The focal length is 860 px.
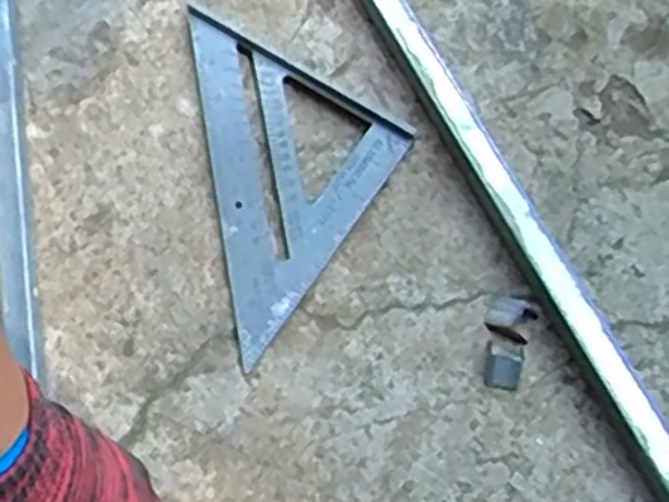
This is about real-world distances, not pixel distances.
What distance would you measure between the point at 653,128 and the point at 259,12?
0.269 m

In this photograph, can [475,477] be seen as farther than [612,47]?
No

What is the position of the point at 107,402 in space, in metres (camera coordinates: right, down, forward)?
(-0.131, 0.088, 0.493)

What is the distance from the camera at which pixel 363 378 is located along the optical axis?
0.497 metres

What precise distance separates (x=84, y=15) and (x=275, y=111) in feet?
0.514

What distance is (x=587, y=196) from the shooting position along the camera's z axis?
53.3 cm

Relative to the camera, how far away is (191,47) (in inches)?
22.47

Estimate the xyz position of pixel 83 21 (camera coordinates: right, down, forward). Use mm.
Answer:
(-173, -158, 585)

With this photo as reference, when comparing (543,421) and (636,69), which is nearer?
(543,421)

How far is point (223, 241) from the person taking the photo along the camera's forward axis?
0.526m

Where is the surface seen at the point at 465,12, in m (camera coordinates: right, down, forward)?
(0.088, -0.161, 0.585)

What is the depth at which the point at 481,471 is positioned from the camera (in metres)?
0.476

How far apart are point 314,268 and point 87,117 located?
0.604ft

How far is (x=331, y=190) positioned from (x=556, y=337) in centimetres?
16.1

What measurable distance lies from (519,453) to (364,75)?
25.7 cm

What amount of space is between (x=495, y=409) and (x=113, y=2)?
37.3cm

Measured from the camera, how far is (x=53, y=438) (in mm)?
392

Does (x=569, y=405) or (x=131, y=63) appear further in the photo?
(x=131, y=63)

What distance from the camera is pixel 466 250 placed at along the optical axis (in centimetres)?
52.3

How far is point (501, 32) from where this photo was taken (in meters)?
0.577

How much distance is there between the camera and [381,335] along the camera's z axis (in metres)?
0.505
